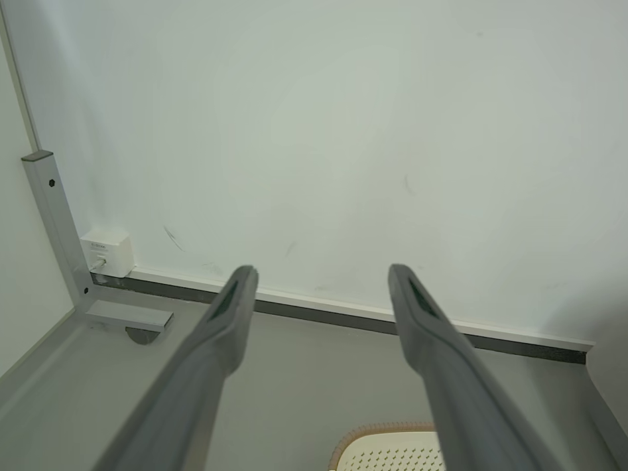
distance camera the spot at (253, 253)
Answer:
It's 27.8 inches away.
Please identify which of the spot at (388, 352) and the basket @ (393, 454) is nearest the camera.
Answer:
I'd say the basket @ (393, 454).
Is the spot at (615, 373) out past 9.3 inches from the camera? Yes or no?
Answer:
Yes
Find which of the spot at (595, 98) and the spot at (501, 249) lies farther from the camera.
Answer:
That's the spot at (501, 249).
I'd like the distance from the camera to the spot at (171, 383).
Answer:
Estimated at 2.5 inches.
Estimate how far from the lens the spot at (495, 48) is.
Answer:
I'd estimate 18.9 inches.
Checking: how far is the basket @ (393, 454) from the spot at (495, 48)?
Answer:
Roughly 24.0 inches in a straight line.
